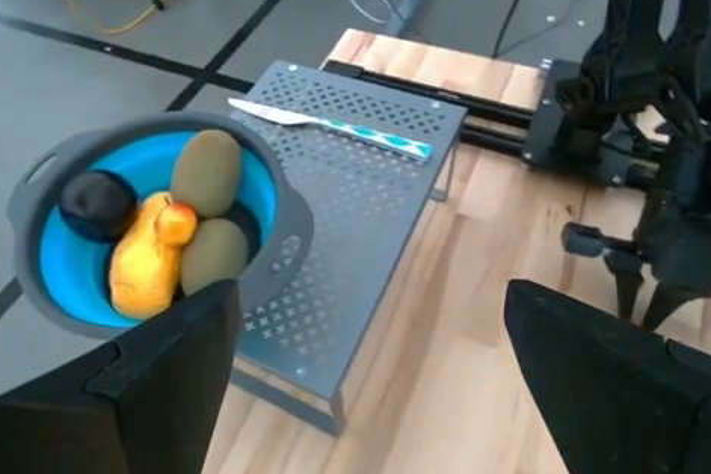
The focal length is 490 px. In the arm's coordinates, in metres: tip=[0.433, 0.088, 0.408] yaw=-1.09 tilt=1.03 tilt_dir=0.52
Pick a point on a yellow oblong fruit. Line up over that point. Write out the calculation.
Yellow oblong fruit: at (144, 270)
Where the gripper would land: below the image
Error right in the image ≈ -0.161 m
Error up in the image ≈ 0.143 m
Image right, in the arm's axes = (cos(yaw), sin(yaw)) = (cos(-1.09), sin(-1.09)) = (0.462, -0.887)
Image up, in the arm's axes = (-sin(yaw), cos(yaw)) = (0.887, 0.462)
Move = error right × image right + error up × image up = -0.161 × (0.462, -0.887) + 0.143 × (0.887, 0.462) = (0.052, 0.209) m
New position = tip + move = (0.433, 0.088) + (0.052, 0.209) = (0.485, 0.297) m
Distance to move = √(0.052² + 0.209²) = 0.215 m
Lined up to begin with (within 0.02 m)? 0.215 ≥ 0.02, so no
